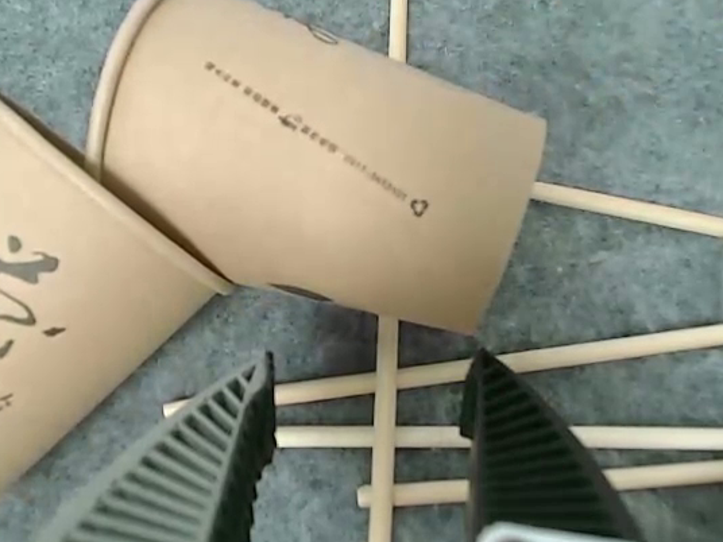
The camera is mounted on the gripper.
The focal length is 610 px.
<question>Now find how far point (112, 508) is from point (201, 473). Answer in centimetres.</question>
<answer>1.3 cm</answer>
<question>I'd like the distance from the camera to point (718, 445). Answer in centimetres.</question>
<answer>16.7 cm</answer>
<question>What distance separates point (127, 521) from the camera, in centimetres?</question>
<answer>8.1 cm</answer>
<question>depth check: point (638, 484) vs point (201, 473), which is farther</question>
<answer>point (638, 484)</answer>
